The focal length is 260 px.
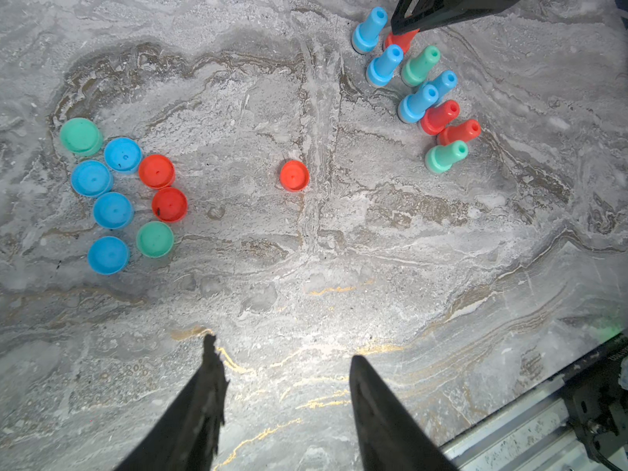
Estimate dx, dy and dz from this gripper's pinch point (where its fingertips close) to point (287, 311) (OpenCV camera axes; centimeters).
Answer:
(-1.4, 1.5, 13.1)

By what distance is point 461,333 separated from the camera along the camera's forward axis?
0.927 ft

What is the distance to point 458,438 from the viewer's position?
273 millimetres

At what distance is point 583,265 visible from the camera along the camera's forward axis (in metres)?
0.344

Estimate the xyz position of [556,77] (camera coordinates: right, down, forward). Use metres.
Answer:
(0.306, -0.189, 0.361)

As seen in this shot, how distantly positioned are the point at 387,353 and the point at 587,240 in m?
0.288

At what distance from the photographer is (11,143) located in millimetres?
170

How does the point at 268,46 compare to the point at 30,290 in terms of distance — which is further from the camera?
the point at 268,46

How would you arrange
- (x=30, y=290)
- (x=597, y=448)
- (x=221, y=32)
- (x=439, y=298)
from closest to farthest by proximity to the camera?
(x=30, y=290), (x=221, y=32), (x=439, y=298), (x=597, y=448)

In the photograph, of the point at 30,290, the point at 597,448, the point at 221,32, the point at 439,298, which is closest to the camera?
the point at 30,290

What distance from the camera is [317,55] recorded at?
10.15 inches

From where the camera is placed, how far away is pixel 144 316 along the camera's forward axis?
191 mm

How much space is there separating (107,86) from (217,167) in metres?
0.106

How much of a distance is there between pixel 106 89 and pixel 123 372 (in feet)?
0.681

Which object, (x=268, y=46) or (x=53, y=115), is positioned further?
(x=268, y=46)

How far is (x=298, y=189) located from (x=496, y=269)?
0.751 feet

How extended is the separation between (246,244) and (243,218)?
21 mm

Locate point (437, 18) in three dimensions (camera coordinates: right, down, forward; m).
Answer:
(0.105, -0.175, 0.231)

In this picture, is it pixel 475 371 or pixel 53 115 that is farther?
pixel 475 371

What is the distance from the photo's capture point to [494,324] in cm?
29.6

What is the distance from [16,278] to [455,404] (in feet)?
1.237

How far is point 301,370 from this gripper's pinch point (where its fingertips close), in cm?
14.4

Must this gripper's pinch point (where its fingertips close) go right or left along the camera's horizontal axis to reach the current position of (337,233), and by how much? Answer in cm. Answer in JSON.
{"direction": "right", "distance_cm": 3.0}

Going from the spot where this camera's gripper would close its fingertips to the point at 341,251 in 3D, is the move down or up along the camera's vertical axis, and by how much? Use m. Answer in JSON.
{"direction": "up", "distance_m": 0.033}

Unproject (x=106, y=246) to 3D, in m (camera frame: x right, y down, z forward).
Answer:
(-0.154, 0.008, 0.181)

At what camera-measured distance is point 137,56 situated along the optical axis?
20.3 cm

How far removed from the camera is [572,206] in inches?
13.69
